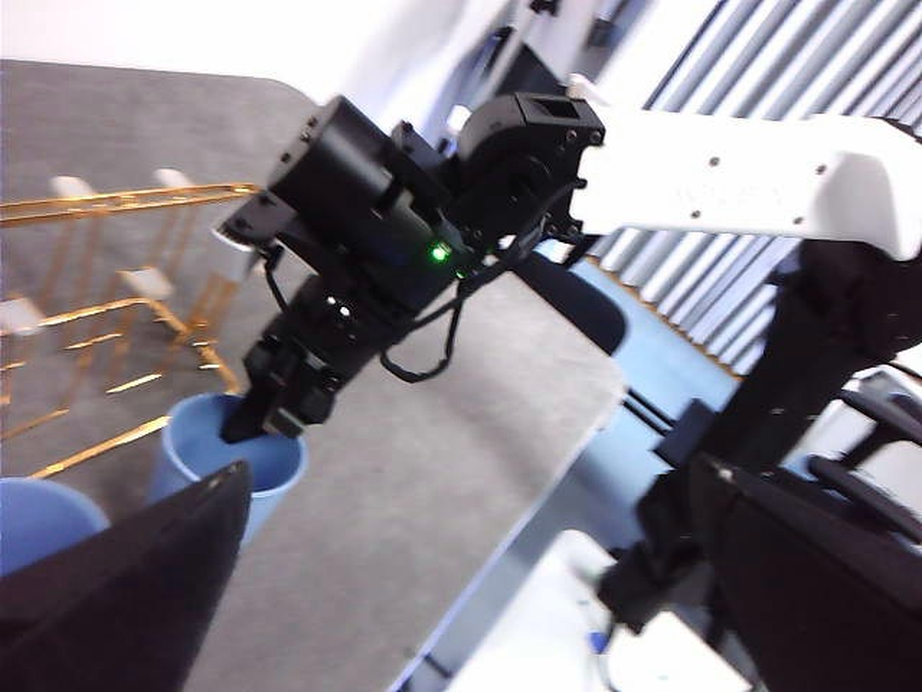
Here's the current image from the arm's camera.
Figure out whether the blue cup @ 193,450 lies left or right of the hand.
Left.
Along the approach vector, what's the offset from the TCP to the blue cup @ 193,450 in cm? No need to be exact.
About 24 centimetres.
